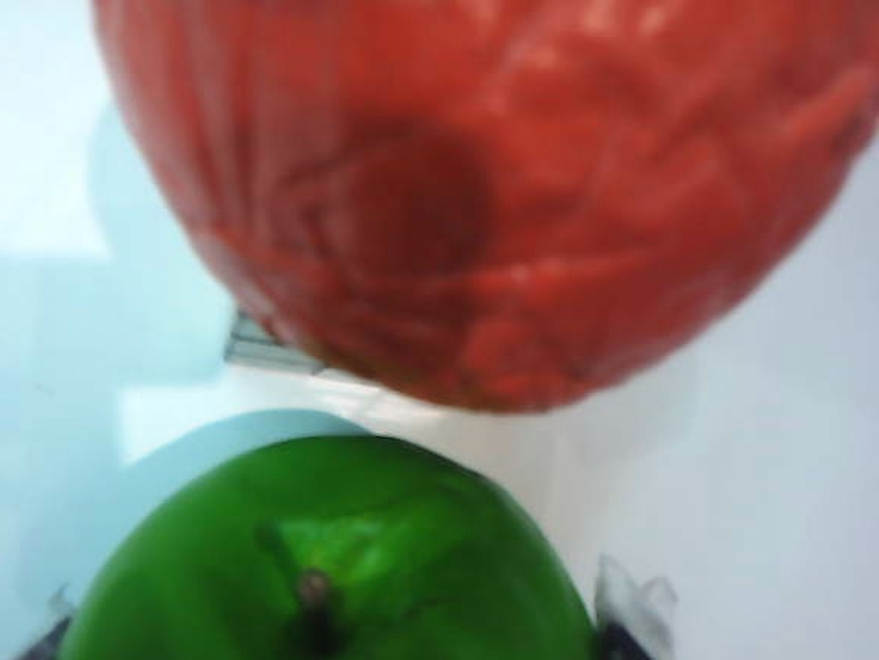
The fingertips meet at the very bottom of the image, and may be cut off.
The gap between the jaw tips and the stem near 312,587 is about 1.0 cm.
